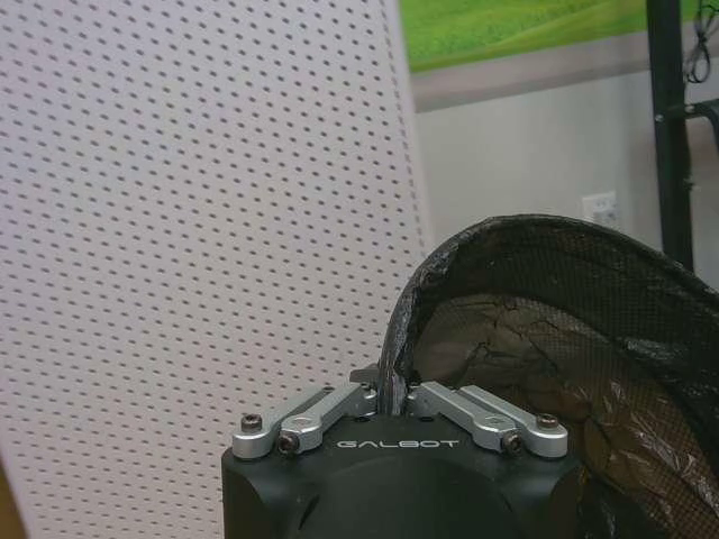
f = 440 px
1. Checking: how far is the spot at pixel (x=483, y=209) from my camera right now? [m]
It's about 1.021 m away.
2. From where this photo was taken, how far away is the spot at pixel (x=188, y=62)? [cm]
45.0 cm from the camera.
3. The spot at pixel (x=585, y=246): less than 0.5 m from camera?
yes
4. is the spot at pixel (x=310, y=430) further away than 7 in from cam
no
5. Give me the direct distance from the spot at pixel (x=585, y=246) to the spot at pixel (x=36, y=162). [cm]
They're about 51.4 cm apart.
